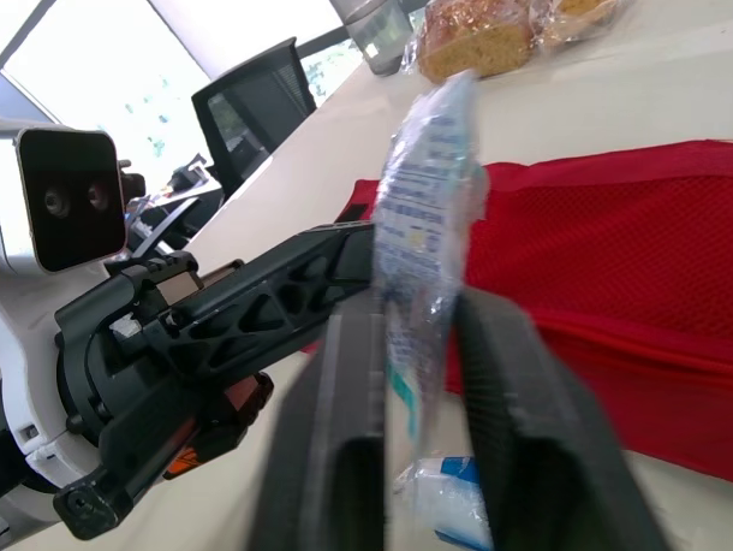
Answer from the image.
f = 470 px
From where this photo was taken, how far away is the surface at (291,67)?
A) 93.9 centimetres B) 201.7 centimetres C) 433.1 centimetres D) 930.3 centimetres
A)
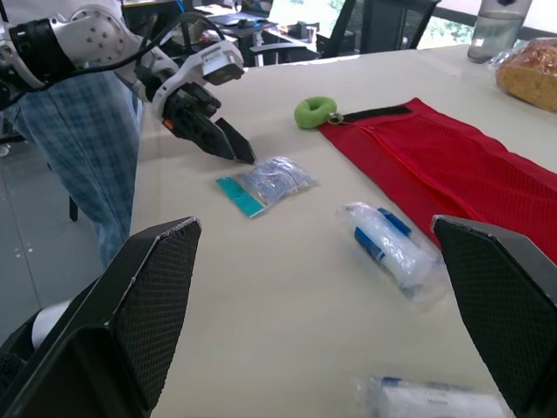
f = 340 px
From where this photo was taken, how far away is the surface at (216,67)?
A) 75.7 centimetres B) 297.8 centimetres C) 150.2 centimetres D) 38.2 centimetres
D)
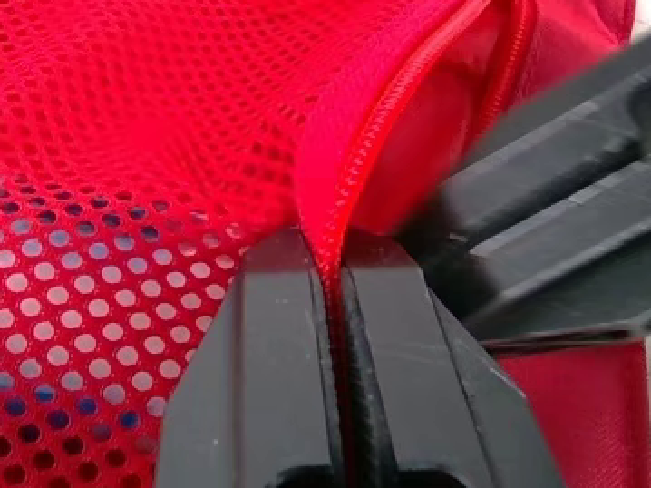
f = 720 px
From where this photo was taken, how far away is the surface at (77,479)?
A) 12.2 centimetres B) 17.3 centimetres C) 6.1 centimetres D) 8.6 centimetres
D)
